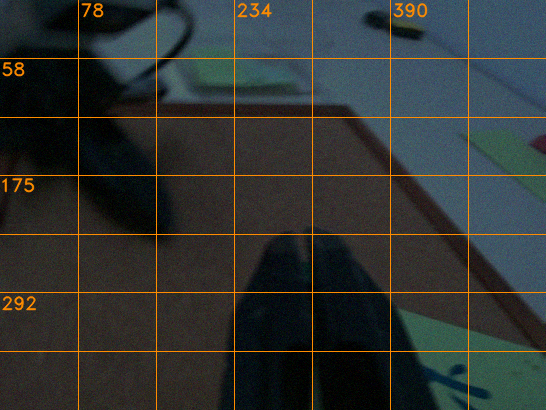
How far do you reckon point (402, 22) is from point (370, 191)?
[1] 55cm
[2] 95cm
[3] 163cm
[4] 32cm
[1] 55cm
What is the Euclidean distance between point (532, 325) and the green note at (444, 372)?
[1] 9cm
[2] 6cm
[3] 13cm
[1] 9cm
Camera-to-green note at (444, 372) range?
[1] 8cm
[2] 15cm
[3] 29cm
[2] 15cm
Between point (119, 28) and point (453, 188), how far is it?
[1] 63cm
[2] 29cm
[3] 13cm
[2] 29cm
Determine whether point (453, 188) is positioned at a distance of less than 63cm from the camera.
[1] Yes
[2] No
[1] Yes
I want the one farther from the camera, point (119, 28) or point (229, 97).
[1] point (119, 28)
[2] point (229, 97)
[2] point (229, 97)
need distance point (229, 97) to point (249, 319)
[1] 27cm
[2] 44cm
[1] 27cm
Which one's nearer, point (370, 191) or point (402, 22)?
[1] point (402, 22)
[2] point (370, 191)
[2] point (370, 191)
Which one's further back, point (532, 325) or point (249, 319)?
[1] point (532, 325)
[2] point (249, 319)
[1] point (532, 325)
